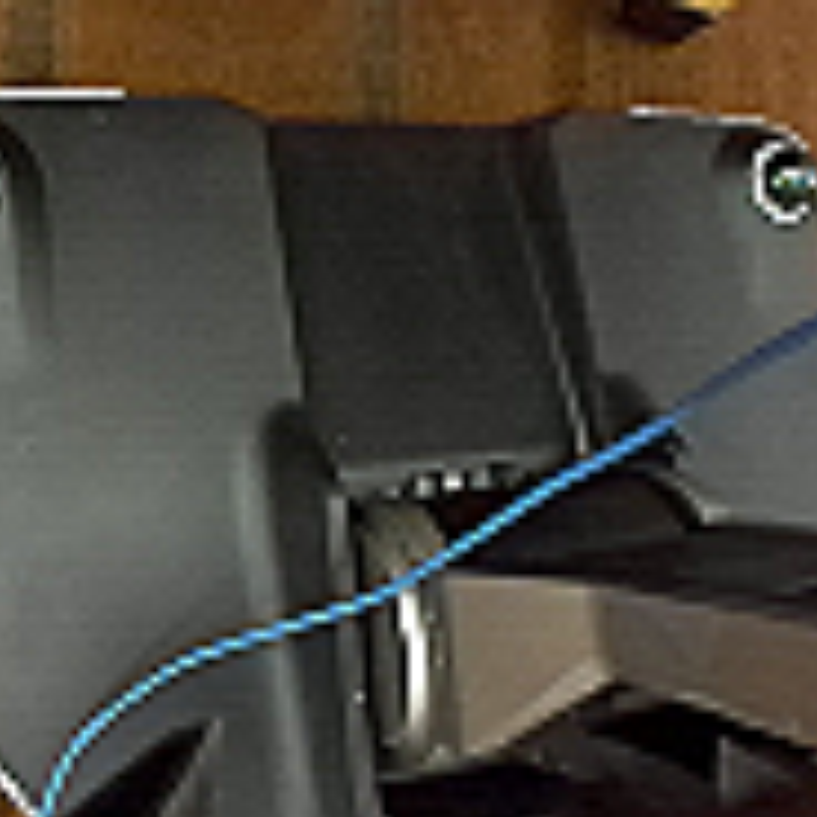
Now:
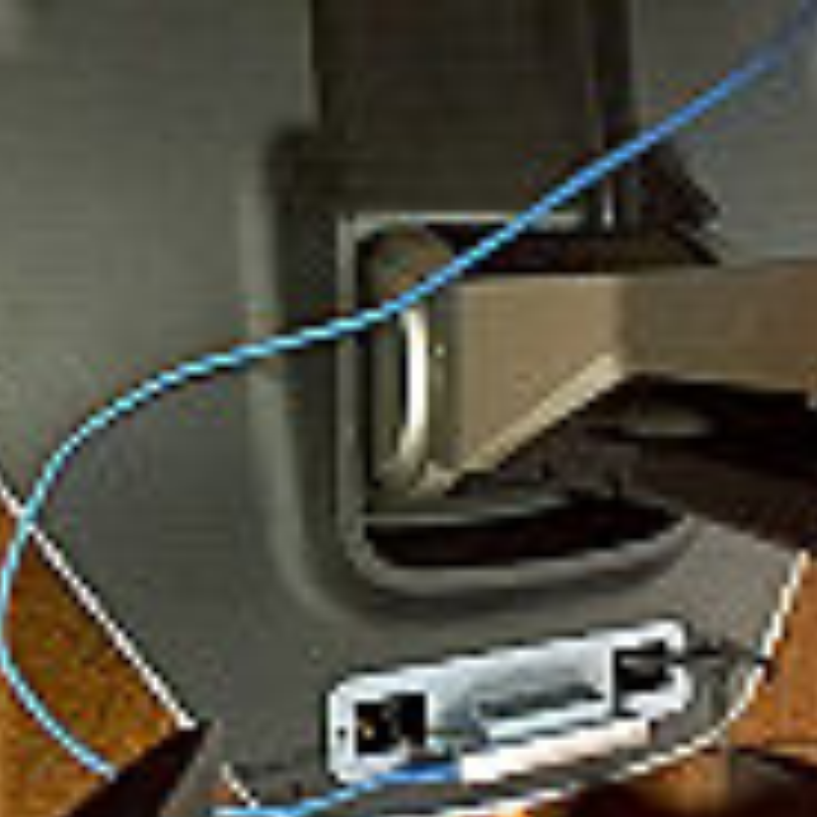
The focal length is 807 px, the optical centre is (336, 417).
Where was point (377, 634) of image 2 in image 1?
out of view
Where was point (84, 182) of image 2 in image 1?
[89, 479]
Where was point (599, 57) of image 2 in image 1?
[555, 305]
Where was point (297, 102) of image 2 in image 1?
[284, 384]
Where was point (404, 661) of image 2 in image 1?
out of view
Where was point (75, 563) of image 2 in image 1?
out of view
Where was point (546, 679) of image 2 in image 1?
out of view
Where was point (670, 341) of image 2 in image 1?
[641, 658]
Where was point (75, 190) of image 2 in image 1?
[81, 488]
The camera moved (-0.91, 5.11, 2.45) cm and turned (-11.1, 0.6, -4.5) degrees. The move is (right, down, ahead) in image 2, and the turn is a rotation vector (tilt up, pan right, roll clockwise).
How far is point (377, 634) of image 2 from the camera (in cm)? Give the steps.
Match in image 1: out of view, so can't triangulate
Depth by eye ≈ 40.0 cm
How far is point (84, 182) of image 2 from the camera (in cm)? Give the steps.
Match in image 1: (89, 479)
Lens distortion: small
Corrected for the turn = (89, 479) rotated by (11.1, -0.6, 4.5) degrees = (80, 302)
Parallax in y = 302 - 182 = 120 px
Pixels from centre = 302 - 417 = -115 px
Depth = (focal length · move down - pixels from centre · move ahead) / parallax = (807 · 5.11 - (-115) · 2.45) / 120 = (4123.77 - (-281.75)) / 120 = 4405.52 / 120 = 36.7 cm
